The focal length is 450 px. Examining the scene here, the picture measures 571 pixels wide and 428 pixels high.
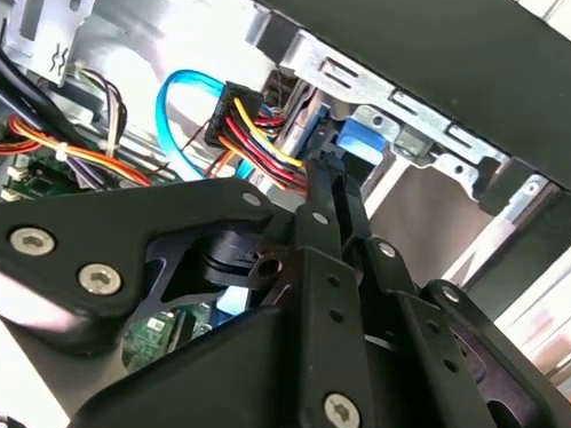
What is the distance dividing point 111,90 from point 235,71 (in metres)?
0.081

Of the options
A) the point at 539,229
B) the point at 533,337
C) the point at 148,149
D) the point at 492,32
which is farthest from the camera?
the point at 533,337

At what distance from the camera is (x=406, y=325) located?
0.307ft

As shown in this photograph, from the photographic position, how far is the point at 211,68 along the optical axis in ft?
1.002

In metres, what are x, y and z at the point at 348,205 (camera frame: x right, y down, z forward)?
(0.019, -0.003, 0.140)

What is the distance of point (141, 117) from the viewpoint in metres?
0.326

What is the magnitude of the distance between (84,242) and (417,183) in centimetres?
24.9

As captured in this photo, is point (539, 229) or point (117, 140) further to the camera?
point (117, 140)

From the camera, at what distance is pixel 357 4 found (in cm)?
12.7

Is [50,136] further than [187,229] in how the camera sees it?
Yes

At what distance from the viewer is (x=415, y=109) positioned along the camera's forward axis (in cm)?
14.4

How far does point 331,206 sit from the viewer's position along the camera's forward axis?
5.08 inches

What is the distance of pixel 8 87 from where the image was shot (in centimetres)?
20.7

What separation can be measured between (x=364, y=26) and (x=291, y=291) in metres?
0.082

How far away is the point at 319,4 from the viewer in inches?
5.01

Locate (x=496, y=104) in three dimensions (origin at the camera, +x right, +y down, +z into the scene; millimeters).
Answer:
(65, -33, 137)

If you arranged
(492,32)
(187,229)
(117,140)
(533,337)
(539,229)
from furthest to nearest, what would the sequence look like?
(533,337) > (117,140) > (539,229) > (492,32) > (187,229)

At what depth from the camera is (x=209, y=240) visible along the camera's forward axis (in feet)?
0.348

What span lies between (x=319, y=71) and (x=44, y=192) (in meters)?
0.244

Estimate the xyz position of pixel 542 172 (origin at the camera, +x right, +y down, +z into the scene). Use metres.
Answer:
(0.085, -0.014, 0.147)

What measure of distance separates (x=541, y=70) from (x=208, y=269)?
0.367ft

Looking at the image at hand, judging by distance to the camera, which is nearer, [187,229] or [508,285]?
[187,229]

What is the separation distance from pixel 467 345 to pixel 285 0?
0.103 metres
